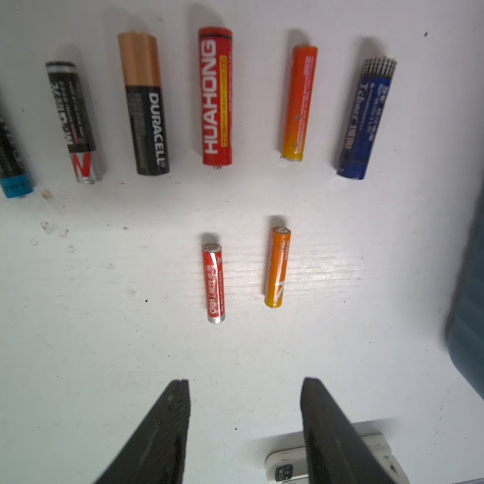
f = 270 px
Query: Approach-axis distance from fingertips to the small red battery, please. (Unit: centimeters) No need to be exact. Tell me briefly.
Result: 5 centimeters more.
Query: Distance and direction, both horizontal and vertical, from the gripper's aim to the small red battery, in centimeters? No need to be exact. Tell me briefly.
Result: Move the gripper 2 centimeters left and 1 centimeter up.
